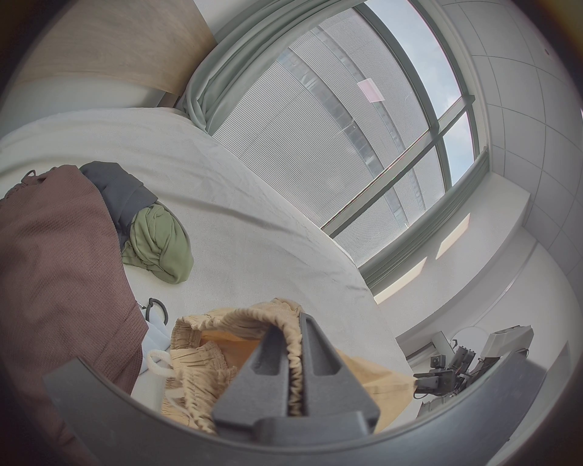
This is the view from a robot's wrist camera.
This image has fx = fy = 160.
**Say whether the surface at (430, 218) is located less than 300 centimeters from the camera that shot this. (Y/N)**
Y

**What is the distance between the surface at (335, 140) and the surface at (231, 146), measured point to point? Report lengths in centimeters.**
I'd say 80.1 centimeters.

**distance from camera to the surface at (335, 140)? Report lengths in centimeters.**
I'd say 113.2 centimeters.

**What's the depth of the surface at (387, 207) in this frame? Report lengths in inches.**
It's roughly 57.6 inches from the lens.

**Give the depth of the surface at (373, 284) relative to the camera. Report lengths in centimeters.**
Close to 191.3 centimeters.

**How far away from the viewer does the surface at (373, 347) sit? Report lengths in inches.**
20.7 inches.

